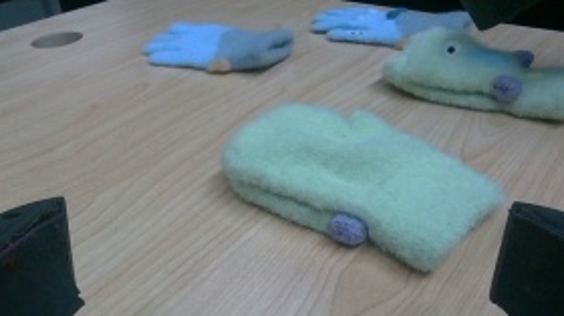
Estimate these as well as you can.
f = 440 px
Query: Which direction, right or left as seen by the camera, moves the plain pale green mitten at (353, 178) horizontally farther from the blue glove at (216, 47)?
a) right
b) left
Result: a
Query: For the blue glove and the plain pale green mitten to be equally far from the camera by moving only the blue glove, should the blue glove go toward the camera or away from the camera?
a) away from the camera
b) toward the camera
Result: b
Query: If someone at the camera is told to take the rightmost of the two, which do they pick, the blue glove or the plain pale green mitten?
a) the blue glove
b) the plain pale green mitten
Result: b
